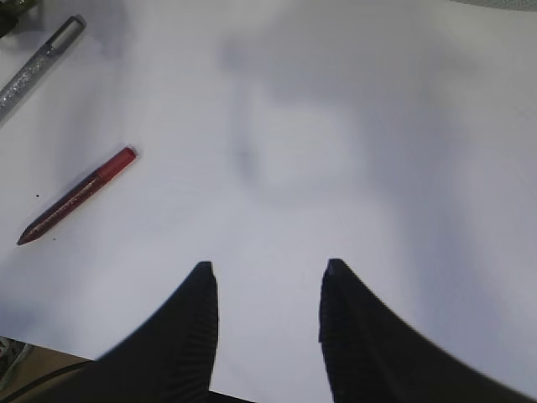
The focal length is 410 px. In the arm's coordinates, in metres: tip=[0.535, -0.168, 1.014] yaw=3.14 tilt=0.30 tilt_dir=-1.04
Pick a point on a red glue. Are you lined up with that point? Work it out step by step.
Red glue: at (77, 195)
Going straight down, the gripper lands at: (303, 172)
Gap right in the image ≈ -0.189 m
Gap up in the image ≈ -0.021 m
Image right, in the arm's axes = (cos(yaw), sin(yaw)) = (cos(3.14), sin(3.14)) = (-1.000, 0.002)
Image up, in the arm's axes = (-sin(yaw), cos(yaw)) = (-0.002, -1.000)
Move = gap right × image right + gap up × image up = -0.189 × (-1.000, 0.002) + (-0.021) × (-0.002, -1.000) = (0.189, 0.021) m
New position = tip + move = (0.535, -0.168) + (0.189, 0.021) = (0.724, -0.147) m
Length of the move = √(0.189² + 0.021²) = 0.190 m
Lined up (within 0.02 m)? 0.190 ≥ 0.02, so no
